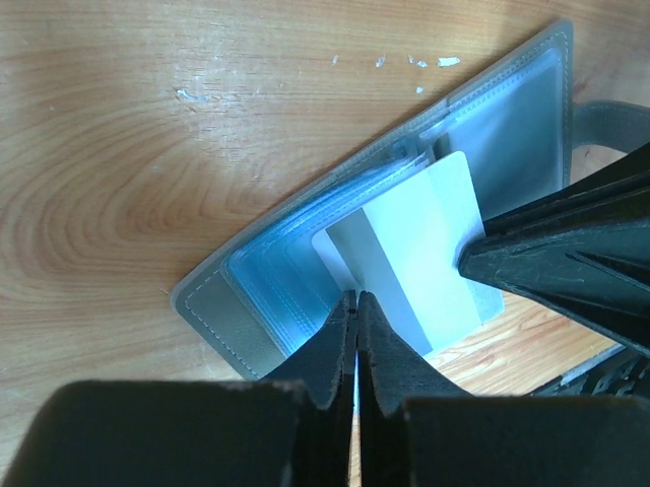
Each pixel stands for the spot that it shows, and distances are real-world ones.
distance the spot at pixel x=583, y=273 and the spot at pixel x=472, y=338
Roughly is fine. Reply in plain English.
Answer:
The spot at pixel x=583, y=273 and the spot at pixel x=472, y=338 sit about 9 cm from each other.
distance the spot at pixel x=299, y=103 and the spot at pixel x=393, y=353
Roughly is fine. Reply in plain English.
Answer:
The spot at pixel x=299, y=103 and the spot at pixel x=393, y=353 sit about 7 cm from each other.
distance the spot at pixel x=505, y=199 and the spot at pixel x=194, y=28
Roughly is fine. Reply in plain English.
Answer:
The spot at pixel x=505, y=199 and the spot at pixel x=194, y=28 sit about 12 cm from each other.
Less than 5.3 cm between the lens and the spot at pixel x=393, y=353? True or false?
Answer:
False
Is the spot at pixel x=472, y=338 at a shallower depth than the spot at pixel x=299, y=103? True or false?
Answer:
False
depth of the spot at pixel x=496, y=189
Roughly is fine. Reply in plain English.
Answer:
The camera is separated from the spot at pixel x=496, y=189 by 16 cm.
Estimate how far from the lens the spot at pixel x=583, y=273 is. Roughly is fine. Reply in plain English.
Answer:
The z-distance from the camera to the spot at pixel x=583, y=273 is 14 cm.
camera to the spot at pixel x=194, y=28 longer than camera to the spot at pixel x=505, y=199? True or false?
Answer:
False
